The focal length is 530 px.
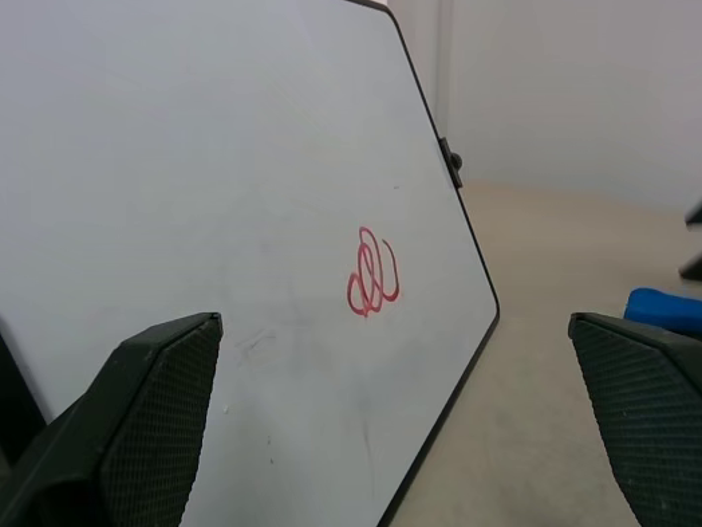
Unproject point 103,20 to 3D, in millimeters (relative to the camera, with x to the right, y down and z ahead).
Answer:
(-63, -62, 135)

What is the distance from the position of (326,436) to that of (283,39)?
149 mm

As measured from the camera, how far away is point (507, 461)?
214 millimetres

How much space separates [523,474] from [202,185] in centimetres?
16.5

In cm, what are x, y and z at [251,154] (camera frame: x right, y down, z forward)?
(-3.2, -3.5, 17.0)

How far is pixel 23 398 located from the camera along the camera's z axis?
0.09 metres

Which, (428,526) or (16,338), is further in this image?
(428,526)

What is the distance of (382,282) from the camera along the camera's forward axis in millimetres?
220

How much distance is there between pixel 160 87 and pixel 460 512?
0.567 feet

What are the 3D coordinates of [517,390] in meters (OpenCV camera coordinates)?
(0.083, 0.063, 0.260)

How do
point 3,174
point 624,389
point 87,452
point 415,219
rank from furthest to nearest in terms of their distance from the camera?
1. point 415,219
2. point 3,174
3. point 624,389
4. point 87,452

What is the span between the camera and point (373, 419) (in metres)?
0.19

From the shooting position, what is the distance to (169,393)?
7.3cm

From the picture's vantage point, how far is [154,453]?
68 mm

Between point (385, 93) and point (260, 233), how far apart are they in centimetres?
14.2

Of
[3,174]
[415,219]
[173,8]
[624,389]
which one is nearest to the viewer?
[624,389]

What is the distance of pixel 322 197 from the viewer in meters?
0.20

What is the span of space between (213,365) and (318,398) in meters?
0.08

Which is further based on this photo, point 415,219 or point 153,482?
point 415,219

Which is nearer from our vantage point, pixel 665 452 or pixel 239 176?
pixel 665 452

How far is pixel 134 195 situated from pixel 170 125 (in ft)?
0.09

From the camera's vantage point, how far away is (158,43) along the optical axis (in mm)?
149

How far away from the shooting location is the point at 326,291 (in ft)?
0.60
